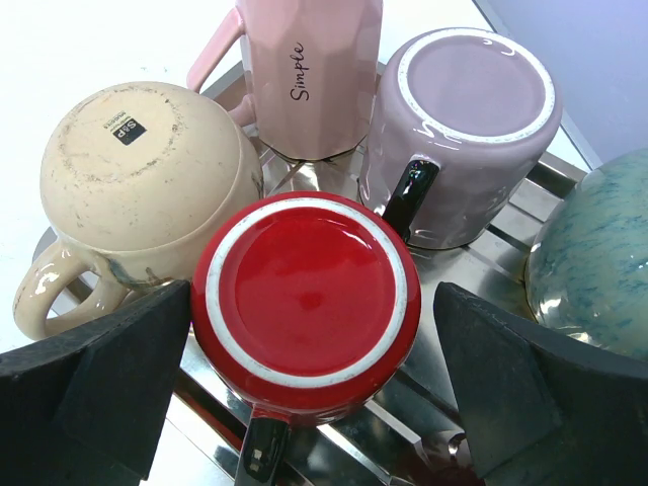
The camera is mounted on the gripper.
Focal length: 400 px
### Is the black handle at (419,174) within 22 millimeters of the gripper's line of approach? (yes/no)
no

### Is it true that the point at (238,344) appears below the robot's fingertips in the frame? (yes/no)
yes

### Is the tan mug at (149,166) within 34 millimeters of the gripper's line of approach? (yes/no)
no

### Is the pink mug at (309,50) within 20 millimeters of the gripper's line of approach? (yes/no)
no

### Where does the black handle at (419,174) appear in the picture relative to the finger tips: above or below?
above

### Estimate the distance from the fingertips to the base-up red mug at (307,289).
20 millimeters

